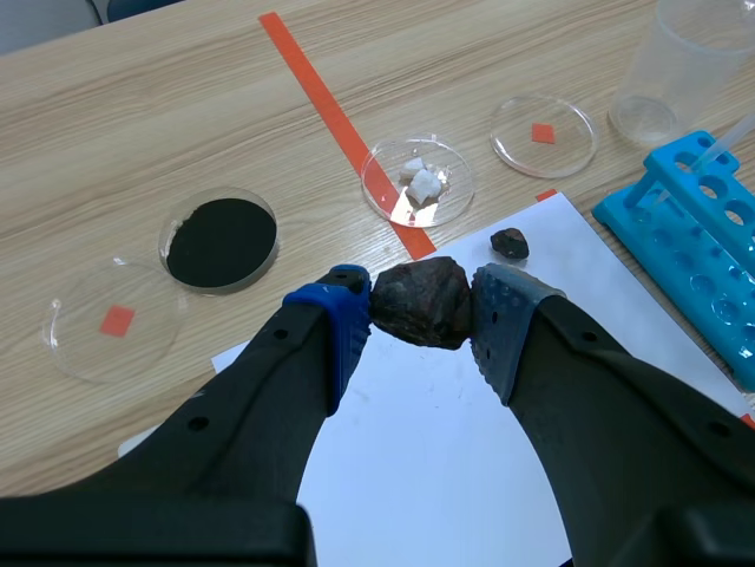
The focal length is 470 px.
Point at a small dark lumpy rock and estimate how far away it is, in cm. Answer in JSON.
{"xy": [420, 300], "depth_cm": 13.5}
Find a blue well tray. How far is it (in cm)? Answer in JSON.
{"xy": [693, 239], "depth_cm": 33.9}
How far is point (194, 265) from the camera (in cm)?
33.8
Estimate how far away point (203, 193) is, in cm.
37.0
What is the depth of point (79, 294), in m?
0.332
